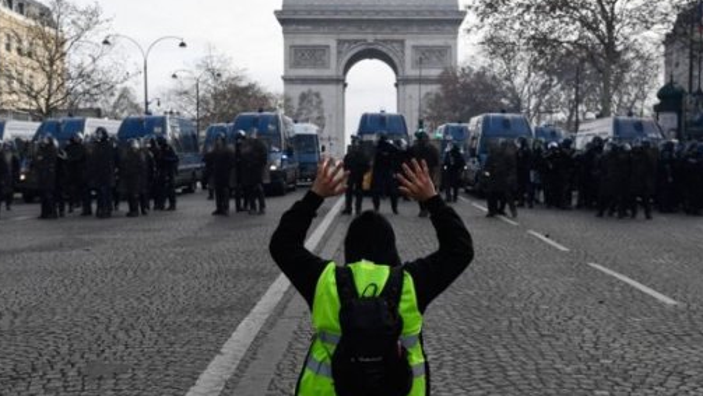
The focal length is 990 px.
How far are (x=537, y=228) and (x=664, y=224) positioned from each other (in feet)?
11.4

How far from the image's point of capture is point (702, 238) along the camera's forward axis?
16.6 metres

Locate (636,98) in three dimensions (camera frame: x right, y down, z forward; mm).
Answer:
(22542, -7847, 77825)

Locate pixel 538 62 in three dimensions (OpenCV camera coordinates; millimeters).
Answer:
(9433, -6829, 49709)

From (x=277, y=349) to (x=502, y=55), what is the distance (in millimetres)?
41341

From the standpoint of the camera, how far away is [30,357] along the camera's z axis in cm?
678

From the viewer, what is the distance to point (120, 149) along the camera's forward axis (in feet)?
72.3

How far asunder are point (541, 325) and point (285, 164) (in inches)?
940

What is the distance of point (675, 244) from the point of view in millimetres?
15276

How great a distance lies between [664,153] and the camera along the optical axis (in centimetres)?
2372

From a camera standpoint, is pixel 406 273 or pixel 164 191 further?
pixel 164 191

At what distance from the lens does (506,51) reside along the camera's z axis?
151 feet

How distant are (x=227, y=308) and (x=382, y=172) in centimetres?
1234

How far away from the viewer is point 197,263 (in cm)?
1243

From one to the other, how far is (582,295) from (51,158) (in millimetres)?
14844

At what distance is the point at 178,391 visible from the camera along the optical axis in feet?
18.8

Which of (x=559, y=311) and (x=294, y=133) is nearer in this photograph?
(x=559, y=311)

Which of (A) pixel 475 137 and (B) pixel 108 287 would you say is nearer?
(B) pixel 108 287

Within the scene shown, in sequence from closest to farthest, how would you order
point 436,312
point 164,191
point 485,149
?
point 436,312 < point 164,191 < point 485,149

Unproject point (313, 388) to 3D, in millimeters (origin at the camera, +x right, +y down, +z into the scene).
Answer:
(-120, 604, 3157)

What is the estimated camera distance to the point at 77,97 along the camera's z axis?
52.1 meters

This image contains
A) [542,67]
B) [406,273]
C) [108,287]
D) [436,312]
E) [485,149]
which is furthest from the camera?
[542,67]

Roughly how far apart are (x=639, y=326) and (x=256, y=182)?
14384mm
